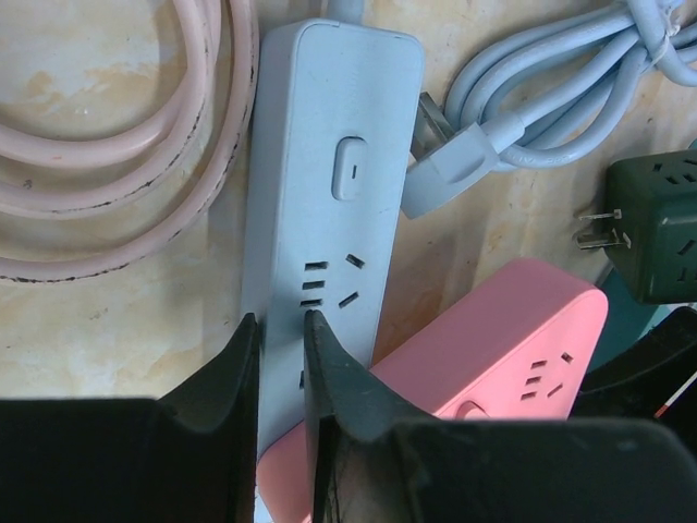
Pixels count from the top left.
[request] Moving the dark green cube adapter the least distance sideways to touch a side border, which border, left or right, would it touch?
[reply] right
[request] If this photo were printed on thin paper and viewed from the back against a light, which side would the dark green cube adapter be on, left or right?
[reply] left
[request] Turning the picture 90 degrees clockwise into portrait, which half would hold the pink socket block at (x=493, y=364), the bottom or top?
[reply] bottom
